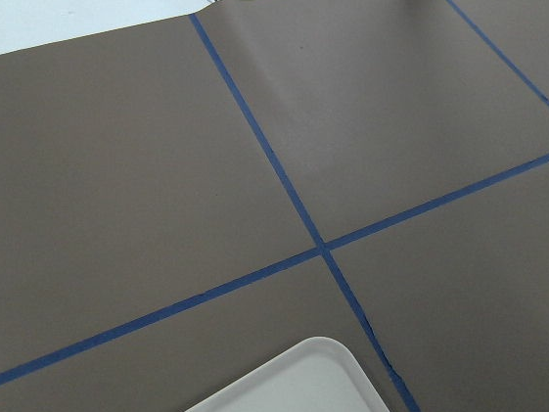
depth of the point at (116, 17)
0.786 m
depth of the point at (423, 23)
0.690 m
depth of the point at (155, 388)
0.395 m
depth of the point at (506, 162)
0.567 m
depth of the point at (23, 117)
0.529 m
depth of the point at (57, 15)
0.772 m
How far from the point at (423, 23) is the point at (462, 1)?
0.098 m
